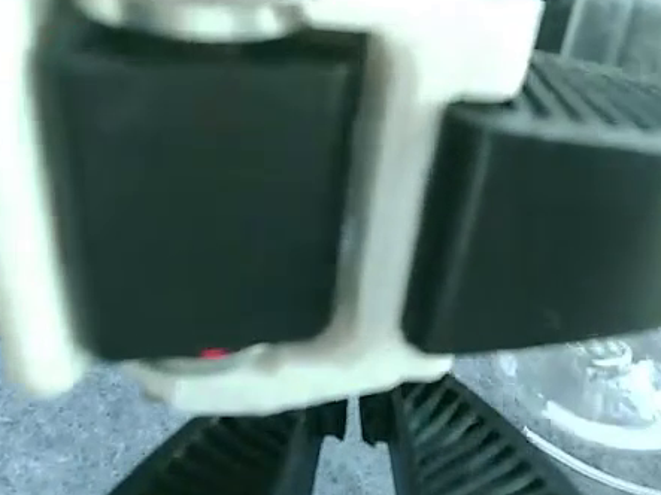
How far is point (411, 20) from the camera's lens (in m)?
0.055

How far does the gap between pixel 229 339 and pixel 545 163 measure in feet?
0.112

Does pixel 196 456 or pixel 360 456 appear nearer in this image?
pixel 196 456

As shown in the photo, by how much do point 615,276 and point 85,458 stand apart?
0.188 metres

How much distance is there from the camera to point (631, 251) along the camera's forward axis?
0.063 m

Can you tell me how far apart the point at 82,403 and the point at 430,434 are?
6.11 inches

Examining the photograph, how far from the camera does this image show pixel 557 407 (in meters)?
0.244

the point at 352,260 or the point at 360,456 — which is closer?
the point at 352,260

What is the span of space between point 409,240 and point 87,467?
0.581ft

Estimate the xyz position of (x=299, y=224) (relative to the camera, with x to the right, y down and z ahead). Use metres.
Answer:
(-0.003, -0.002, 0.062)

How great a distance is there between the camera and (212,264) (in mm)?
62

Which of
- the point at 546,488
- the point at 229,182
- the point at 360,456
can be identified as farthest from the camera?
the point at 360,456

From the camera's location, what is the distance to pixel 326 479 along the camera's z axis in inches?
8.53

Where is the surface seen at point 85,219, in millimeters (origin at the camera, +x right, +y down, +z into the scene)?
(-20, -2, 59)

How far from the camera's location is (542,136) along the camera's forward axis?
0.056 metres

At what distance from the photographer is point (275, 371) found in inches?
2.93

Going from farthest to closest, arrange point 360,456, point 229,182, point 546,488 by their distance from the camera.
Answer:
point 360,456, point 546,488, point 229,182

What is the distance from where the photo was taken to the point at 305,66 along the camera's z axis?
0.178 feet

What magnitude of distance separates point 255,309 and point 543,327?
2.8 centimetres

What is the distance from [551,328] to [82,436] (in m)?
0.185

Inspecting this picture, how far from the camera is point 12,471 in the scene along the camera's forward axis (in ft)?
0.678

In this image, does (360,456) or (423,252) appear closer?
(423,252)

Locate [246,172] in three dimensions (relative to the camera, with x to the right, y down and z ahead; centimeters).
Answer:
(-0.7, -0.6, 5.8)
